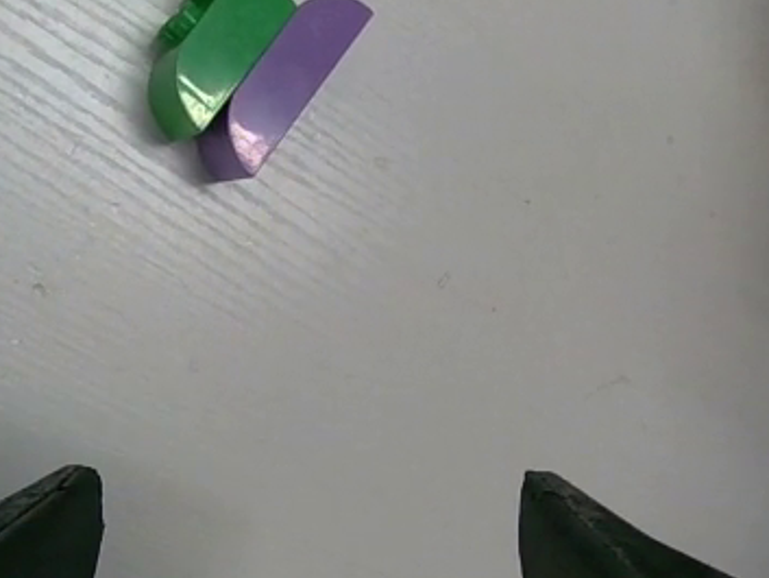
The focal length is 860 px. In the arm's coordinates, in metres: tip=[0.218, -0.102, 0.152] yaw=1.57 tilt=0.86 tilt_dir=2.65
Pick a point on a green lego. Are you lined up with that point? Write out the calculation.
Green lego: pixel (234, 14)
Going straight down, the gripper lands at: (112, 384)
Error right in the image ≈ 0.030 m
Error up in the image ≈ 0.107 m
Image right, in the arm's axes = (cos(yaw), sin(yaw)) = (cos(1.57), sin(1.57)) = (0.001, 1.000)
Image up, in the arm's axes = (-sin(yaw), cos(yaw)) = (-1.000, 0.001)
Move = error right × image right + error up × image up = 0.030 × (0.001, 1.000) + 0.107 × (-1.000, 0.001) = (-0.107, 0.030) m
Target = tip + move = (0.218, -0.102) + (-0.107, 0.030) = (0.111, -0.072) m
Length of the move = √((-0.107)² + 0.030²) = 0.111 m
Lined up (within 0.02 m)? 0.111 ≥ 0.02, so no
